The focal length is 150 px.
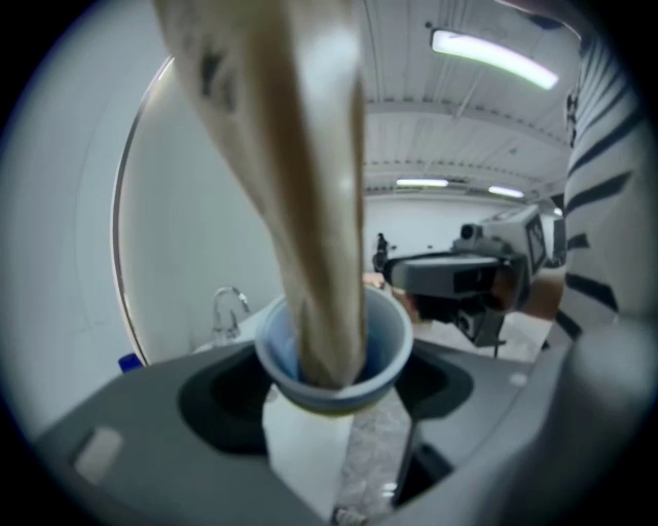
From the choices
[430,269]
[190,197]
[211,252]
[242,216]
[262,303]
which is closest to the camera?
[430,269]

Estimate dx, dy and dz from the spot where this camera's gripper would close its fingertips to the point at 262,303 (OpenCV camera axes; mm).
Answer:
(-459, 220, 862)

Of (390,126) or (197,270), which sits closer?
(197,270)

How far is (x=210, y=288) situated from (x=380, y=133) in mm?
2866

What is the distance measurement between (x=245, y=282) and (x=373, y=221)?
4.13m

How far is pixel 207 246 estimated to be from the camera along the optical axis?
586 mm

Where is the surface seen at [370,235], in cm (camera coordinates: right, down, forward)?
(117.0, -78.5, 437.0)

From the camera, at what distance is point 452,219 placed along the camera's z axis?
3.76m

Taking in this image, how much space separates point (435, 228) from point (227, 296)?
4.94 m

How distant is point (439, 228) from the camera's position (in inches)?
153.48

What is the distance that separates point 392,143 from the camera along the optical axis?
217.9cm

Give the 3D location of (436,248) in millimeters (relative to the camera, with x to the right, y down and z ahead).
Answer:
(3070, -427, 3970)

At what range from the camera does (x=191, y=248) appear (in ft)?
1.68

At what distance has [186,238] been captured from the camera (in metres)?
0.49

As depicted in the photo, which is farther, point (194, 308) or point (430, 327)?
point (430, 327)

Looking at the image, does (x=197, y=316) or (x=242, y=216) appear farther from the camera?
(x=242, y=216)

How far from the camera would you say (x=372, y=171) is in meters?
3.02

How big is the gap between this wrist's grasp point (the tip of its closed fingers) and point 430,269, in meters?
0.09

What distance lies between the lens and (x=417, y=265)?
115mm

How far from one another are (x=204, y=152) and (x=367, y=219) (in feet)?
14.02

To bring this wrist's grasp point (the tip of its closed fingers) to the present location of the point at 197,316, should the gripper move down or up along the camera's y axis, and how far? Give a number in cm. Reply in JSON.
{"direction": "down", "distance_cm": 17.9}

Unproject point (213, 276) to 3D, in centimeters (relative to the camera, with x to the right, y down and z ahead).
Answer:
(-54.0, 6.5, 61.9)

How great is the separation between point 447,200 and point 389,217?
1885mm

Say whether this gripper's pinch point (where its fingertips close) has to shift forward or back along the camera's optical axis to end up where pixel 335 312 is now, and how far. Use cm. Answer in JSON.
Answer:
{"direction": "back", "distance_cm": 6.2}

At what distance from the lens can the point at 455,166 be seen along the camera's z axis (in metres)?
2.49

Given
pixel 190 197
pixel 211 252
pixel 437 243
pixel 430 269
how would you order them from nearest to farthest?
1. pixel 430 269
2. pixel 190 197
3. pixel 211 252
4. pixel 437 243

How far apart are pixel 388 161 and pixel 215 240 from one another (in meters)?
3.48
